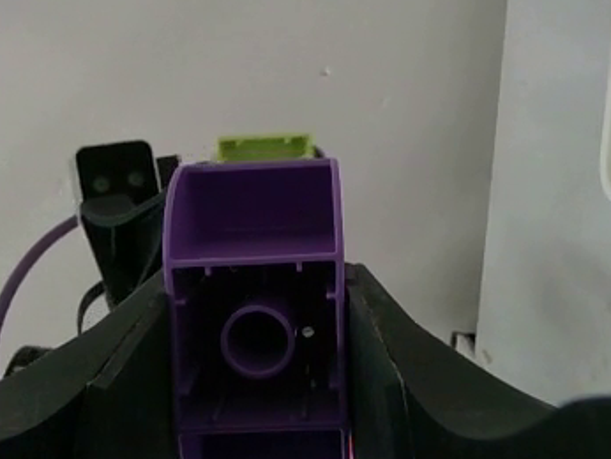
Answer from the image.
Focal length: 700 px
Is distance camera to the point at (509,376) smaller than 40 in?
yes
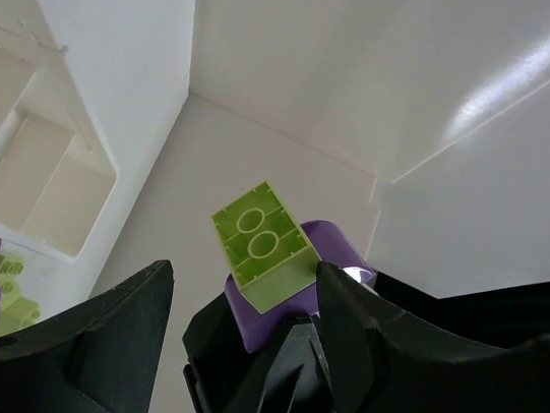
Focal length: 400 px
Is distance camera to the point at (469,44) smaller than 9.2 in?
no
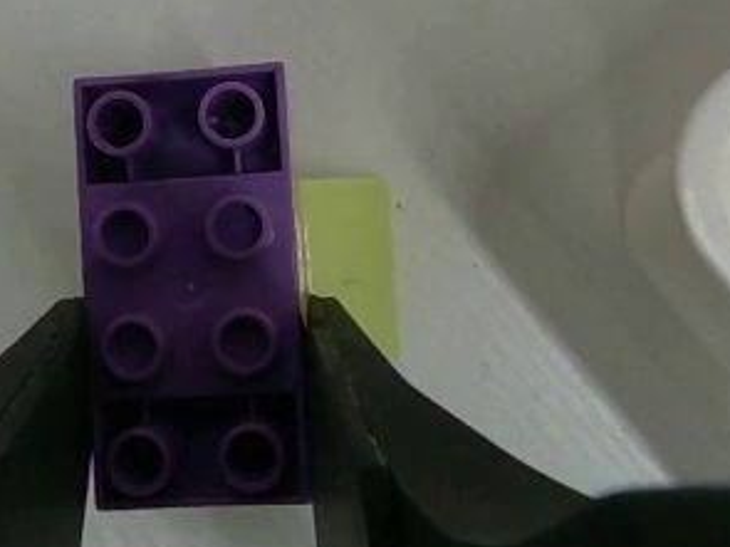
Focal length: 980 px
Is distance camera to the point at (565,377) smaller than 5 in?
no
